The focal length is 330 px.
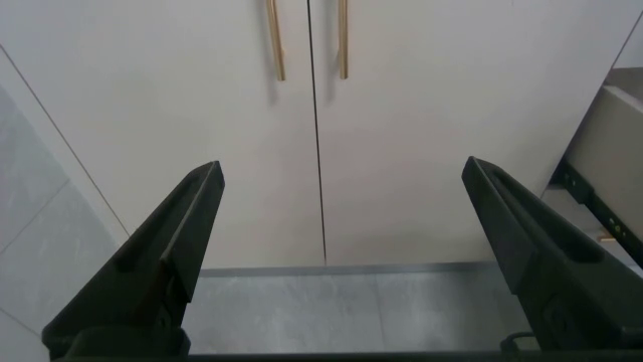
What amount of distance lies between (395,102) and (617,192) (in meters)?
0.311

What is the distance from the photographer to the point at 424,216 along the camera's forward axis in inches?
22.54

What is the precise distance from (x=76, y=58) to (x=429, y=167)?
482 millimetres

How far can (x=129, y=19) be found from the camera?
35.5 cm

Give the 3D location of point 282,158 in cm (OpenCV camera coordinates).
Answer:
(-5.1, -3.7, 48.4)

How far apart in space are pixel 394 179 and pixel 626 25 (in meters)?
0.320

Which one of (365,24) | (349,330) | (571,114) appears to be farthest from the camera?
(349,330)

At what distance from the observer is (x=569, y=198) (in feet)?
1.752

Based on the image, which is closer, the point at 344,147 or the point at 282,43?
the point at 282,43

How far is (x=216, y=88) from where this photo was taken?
409 millimetres

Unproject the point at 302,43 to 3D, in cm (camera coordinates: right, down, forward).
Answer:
(-1.6, -15.8, 37.2)

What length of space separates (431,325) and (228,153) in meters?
0.542

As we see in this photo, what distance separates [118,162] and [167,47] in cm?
21.1

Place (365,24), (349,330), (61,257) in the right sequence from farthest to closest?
(349,330)
(61,257)
(365,24)

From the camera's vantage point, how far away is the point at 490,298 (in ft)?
2.354

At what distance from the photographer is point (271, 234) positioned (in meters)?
0.606

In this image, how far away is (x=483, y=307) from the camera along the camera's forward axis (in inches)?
27.77

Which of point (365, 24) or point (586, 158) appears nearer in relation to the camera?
point (365, 24)

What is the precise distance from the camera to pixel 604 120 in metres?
0.433

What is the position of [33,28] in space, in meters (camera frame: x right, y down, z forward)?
(-0.314, -0.171, 0.365)

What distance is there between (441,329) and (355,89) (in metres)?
0.540

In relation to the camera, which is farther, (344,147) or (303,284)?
(303,284)

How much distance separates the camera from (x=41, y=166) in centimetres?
47.4
